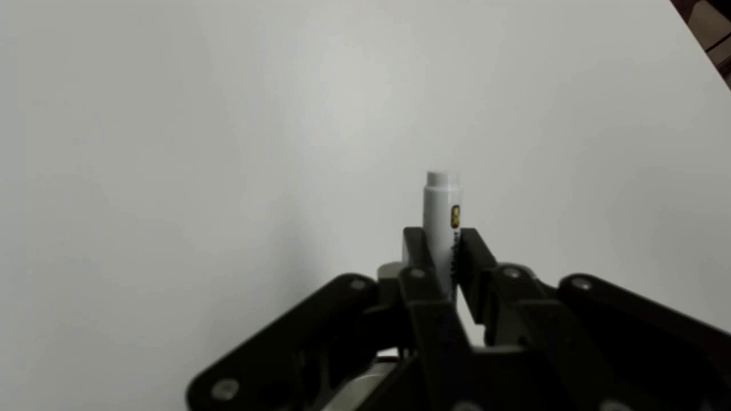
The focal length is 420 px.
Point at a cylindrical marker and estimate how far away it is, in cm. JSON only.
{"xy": [442, 190], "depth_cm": 15.7}
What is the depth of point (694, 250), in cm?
36.1
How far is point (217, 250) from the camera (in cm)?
28.8
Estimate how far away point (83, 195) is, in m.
0.28
